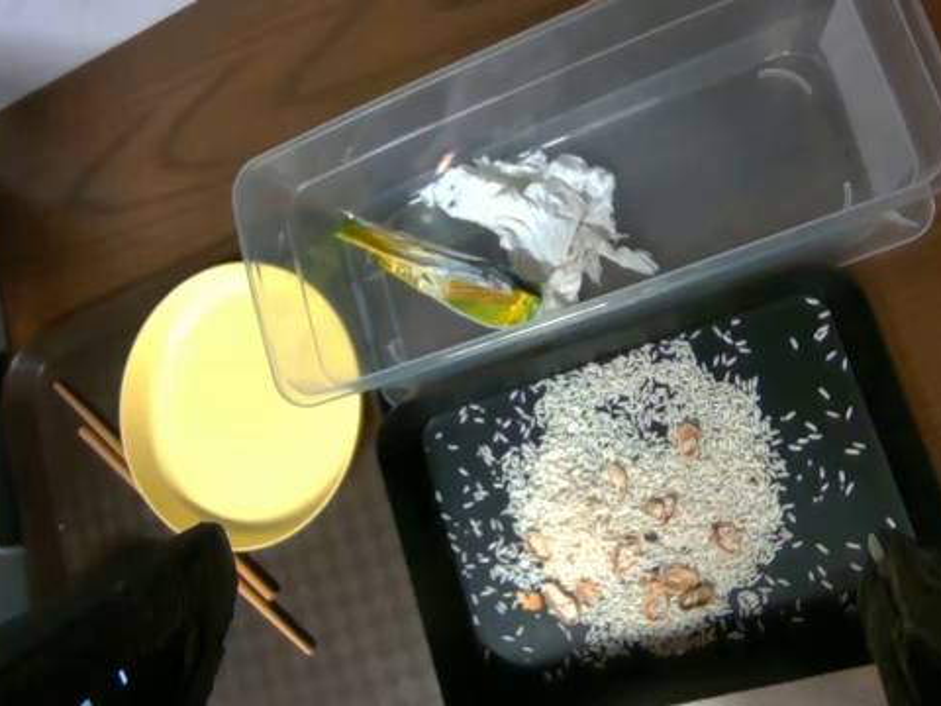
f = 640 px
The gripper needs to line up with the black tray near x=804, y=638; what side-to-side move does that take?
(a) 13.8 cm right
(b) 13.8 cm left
a
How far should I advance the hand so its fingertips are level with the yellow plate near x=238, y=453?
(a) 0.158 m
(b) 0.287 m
b
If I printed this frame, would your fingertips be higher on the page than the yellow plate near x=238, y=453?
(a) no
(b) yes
a
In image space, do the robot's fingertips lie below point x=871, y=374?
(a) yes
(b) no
a
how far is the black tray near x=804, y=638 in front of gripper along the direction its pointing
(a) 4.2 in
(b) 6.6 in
b
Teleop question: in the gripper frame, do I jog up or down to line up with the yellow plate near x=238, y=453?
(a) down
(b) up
a
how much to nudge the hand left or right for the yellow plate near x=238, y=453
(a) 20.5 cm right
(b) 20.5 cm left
b
